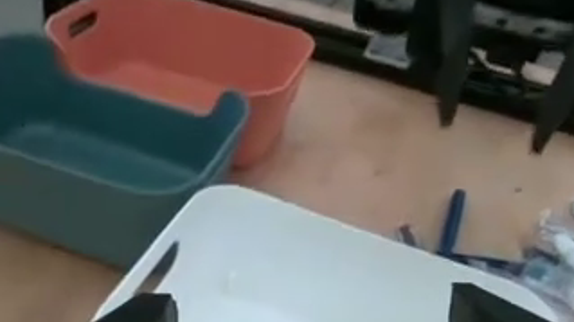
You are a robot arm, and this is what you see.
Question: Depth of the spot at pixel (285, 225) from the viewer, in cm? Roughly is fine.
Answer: Roughly 32cm.

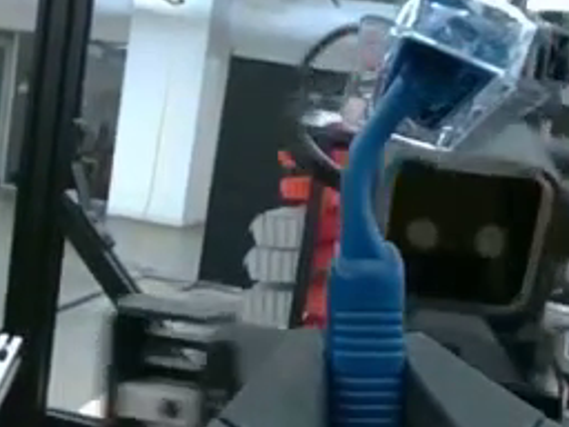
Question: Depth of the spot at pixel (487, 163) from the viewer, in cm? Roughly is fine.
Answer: Roughly 21cm.

